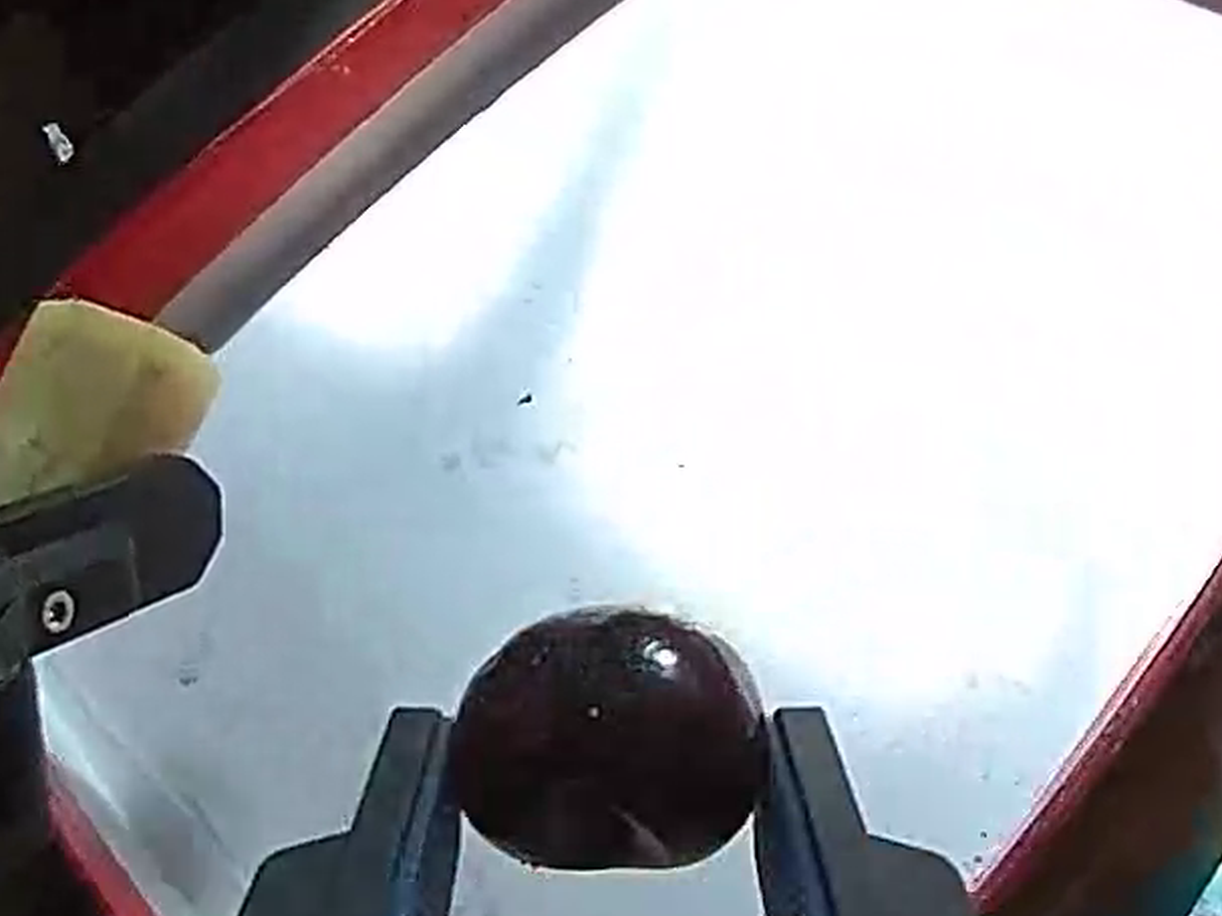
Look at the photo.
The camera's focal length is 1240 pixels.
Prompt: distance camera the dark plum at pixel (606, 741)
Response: around 5 inches

